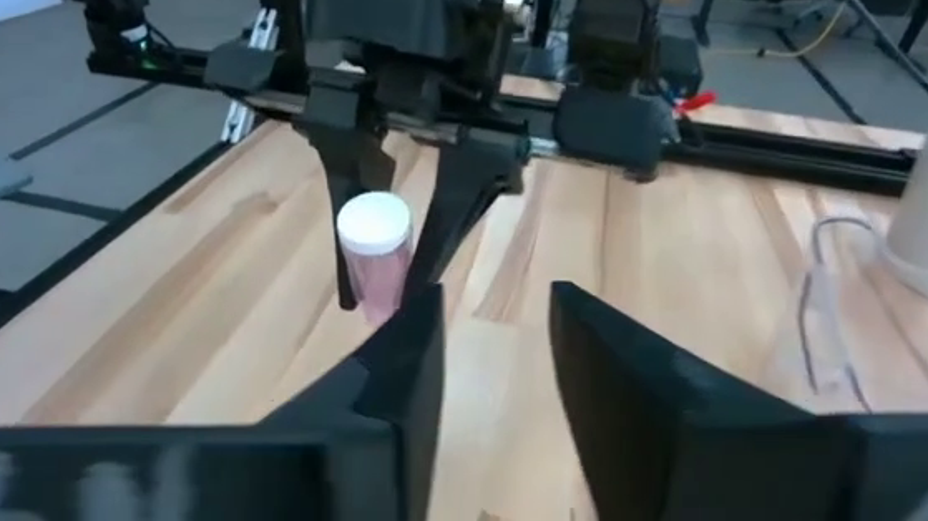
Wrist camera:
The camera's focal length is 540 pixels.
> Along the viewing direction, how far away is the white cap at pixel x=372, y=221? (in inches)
7.8 in.
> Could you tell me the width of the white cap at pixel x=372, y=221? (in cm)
2.7 cm.
